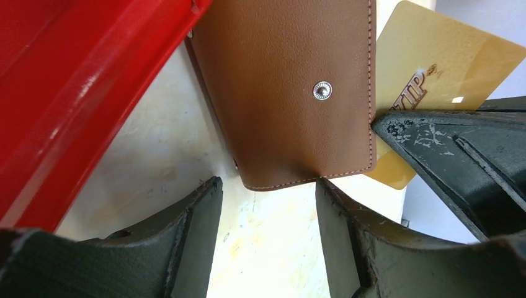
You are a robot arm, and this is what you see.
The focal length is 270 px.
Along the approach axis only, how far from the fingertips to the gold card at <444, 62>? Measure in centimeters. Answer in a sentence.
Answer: The forward offset of the gold card at <444, 62> from the gripper's fingertips along the gripper's axis is 2.1 cm.
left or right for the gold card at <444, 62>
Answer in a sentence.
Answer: In the photo, the gold card at <444, 62> is found to the right of the gripper.
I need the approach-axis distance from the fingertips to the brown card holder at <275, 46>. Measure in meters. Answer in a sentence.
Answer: For the fingertips to be even with the brown card holder at <275, 46>, the arm must advance 0.021 m.
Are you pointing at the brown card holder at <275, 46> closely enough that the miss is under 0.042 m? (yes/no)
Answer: No
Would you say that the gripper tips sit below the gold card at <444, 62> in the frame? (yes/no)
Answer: Yes.
